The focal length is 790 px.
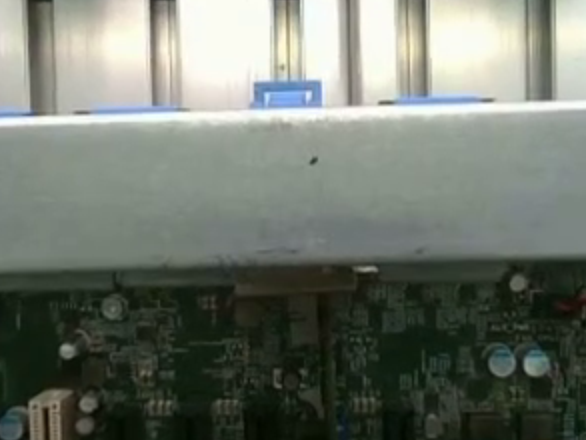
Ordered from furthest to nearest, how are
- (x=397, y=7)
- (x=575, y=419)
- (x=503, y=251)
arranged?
(x=397, y=7), (x=575, y=419), (x=503, y=251)

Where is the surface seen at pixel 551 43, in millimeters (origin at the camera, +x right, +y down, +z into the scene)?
(82, -56, 252)

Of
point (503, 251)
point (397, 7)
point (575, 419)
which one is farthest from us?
point (397, 7)

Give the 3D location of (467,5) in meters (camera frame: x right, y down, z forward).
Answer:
(0.055, -0.068, 0.253)

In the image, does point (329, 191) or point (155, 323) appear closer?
point (329, 191)

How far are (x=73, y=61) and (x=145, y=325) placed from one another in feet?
0.291

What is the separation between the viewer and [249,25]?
0.836ft

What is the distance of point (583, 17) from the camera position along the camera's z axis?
0.251 meters

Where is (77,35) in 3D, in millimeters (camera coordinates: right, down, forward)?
(-69, -59, 256)

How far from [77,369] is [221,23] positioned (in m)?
0.117

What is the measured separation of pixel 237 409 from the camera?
0.765ft

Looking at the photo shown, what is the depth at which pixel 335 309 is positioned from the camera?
233 mm

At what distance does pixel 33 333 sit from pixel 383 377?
106 mm

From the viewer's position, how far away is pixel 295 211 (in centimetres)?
8.4

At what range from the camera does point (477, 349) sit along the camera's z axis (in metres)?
0.231

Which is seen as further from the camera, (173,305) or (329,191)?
(173,305)

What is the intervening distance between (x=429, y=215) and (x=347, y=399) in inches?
6.24

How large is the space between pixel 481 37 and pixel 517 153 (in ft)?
0.591

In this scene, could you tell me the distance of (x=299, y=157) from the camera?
8.4 cm

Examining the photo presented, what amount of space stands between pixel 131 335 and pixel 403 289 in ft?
0.269

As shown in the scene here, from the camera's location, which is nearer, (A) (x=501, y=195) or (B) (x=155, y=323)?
(A) (x=501, y=195)

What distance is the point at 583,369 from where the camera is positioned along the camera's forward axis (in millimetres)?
230

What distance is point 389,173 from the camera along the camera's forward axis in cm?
8.4
